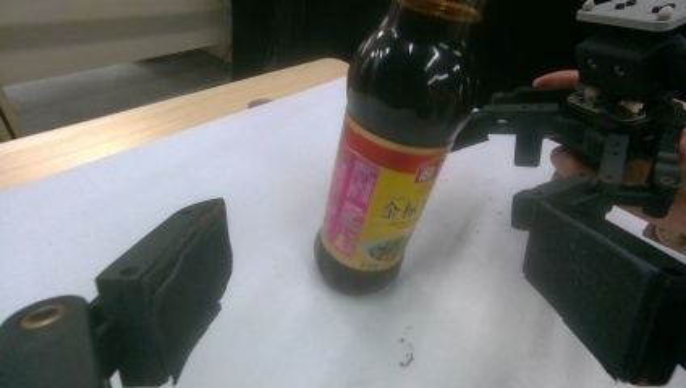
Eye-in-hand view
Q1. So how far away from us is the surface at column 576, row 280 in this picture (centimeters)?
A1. The estimated depth of the surface at column 576, row 280 from the camera is 7.6cm.

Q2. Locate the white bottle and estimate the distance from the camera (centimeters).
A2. I don't see the white bottle anywhere in the frame.

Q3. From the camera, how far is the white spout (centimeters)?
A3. I can't tell, because I don't see any white spout.

